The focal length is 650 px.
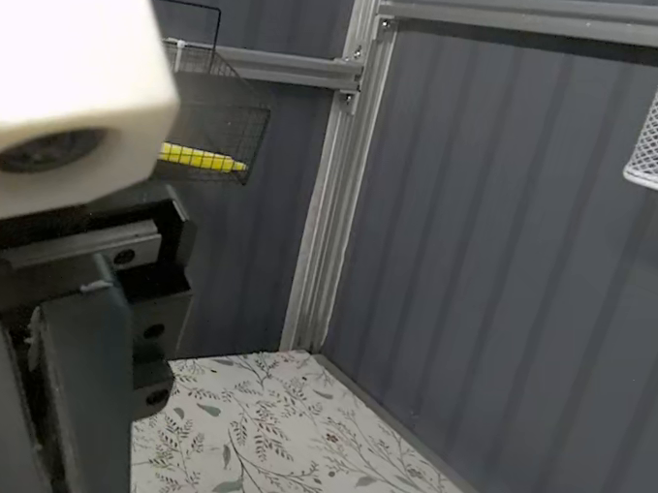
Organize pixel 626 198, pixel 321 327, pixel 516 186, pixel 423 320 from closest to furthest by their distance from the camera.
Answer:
pixel 626 198 → pixel 516 186 → pixel 423 320 → pixel 321 327

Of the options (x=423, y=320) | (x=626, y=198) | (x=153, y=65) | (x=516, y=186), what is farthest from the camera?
(x=423, y=320)

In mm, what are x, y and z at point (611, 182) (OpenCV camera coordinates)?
(245, -55, 702)

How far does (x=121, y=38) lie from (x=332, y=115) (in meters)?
0.866

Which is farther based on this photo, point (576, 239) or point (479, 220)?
point (479, 220)

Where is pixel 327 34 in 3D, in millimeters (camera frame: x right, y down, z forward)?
(-10, -261, 891)

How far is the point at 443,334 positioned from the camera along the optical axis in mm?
853

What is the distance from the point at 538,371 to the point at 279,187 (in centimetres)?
37.5

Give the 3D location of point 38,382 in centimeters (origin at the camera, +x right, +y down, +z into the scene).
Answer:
(-6.7, 3.0, 14.1)

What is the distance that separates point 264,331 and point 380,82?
369mm

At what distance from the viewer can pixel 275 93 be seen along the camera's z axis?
2.847 feet

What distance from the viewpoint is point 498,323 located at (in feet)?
2.606

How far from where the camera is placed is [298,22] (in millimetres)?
858

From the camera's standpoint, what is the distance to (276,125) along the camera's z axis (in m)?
0.885

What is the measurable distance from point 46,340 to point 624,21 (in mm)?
649

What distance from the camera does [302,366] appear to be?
0.936 m

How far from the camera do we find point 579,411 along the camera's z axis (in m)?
0.727

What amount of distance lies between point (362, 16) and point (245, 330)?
0.435 m

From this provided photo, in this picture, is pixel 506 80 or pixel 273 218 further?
pixel 273 218

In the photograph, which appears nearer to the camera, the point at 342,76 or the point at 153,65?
the point at 153,65

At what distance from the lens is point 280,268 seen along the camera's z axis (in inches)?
38.20

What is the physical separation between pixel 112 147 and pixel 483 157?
753 mm

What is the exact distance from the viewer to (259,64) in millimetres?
823
